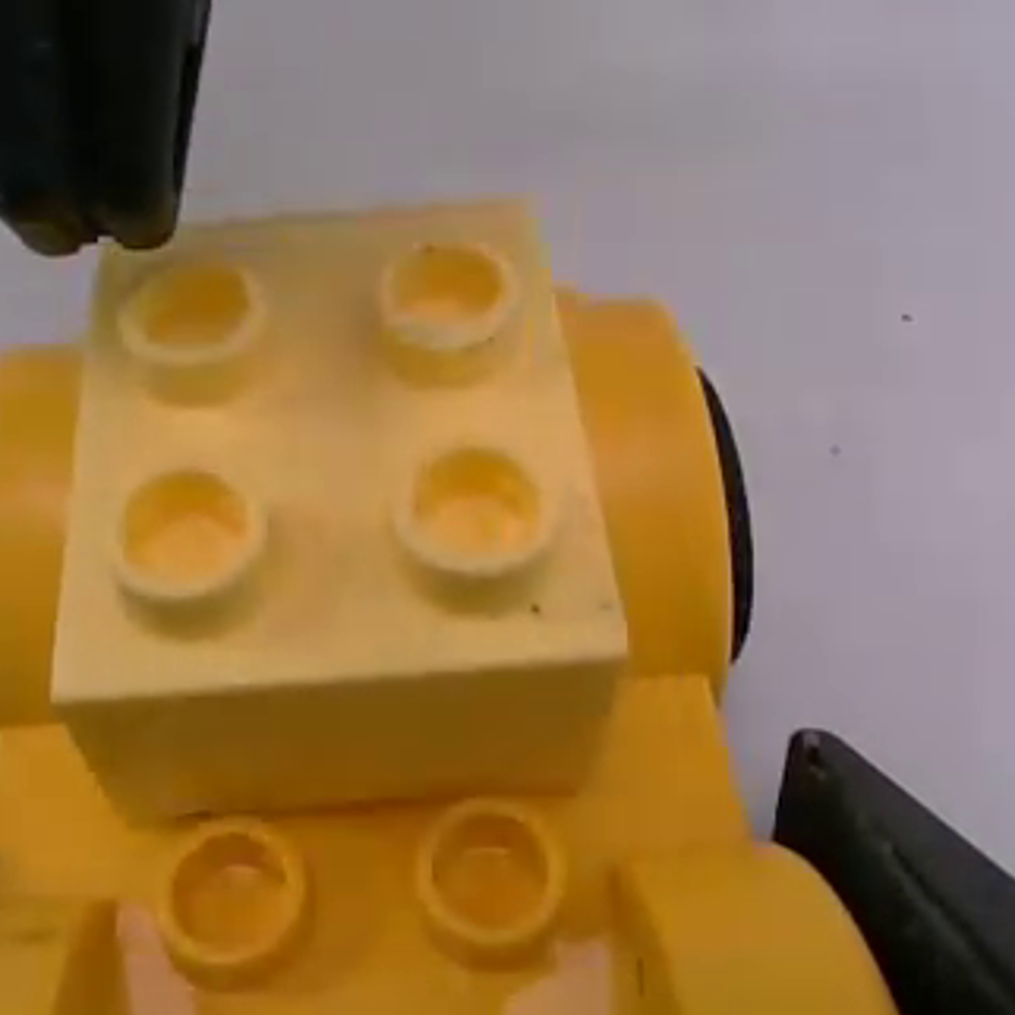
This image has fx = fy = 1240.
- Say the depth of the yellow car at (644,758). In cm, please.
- 8.6 centimetres
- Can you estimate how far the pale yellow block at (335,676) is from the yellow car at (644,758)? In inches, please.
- 1.1 inches
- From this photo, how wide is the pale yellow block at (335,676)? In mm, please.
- 33 millimetres
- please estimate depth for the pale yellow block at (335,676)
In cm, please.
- 7.1 centimetres
